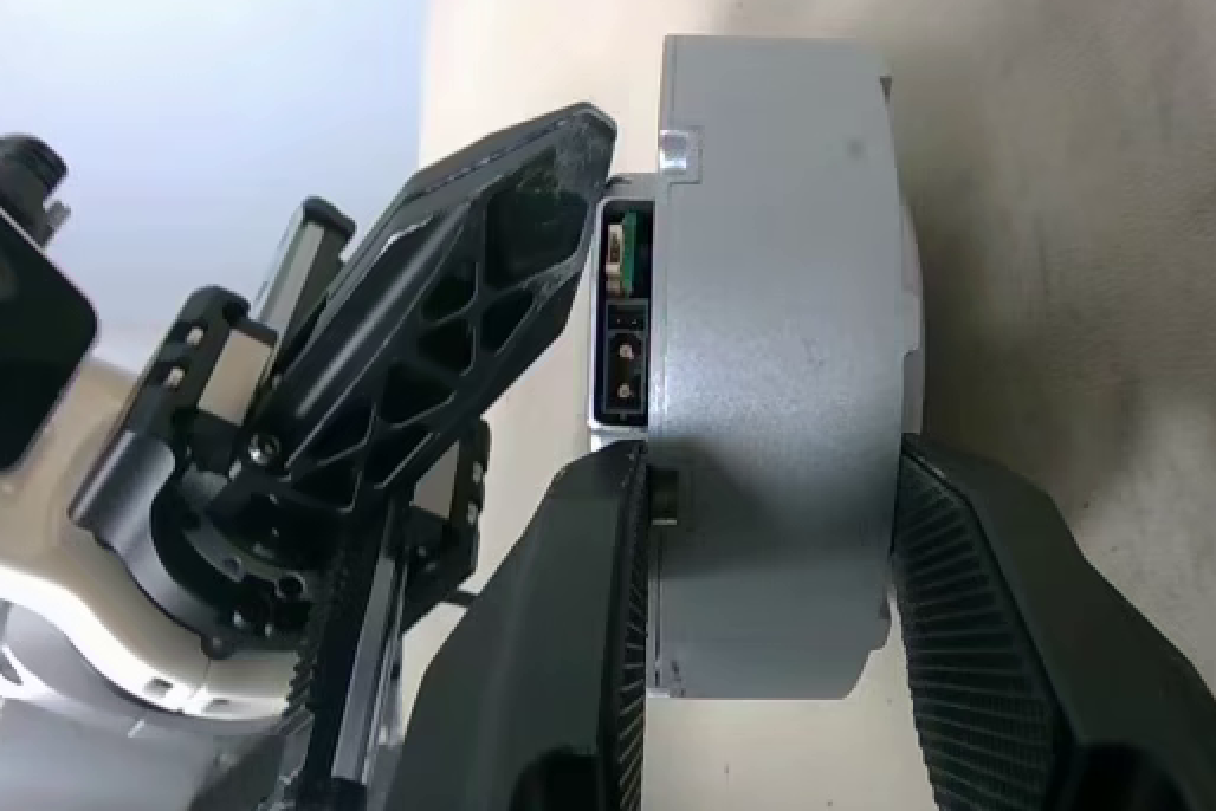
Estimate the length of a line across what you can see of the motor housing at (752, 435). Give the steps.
True span ≈ 7.4 cm
Edges: (746, 697), (763, 38)
Apparent span = √((763 − 746)² + (697 − 38)²) = 659 px
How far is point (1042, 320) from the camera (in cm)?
12.0
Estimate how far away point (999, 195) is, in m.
0.129
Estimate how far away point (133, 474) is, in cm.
13.7
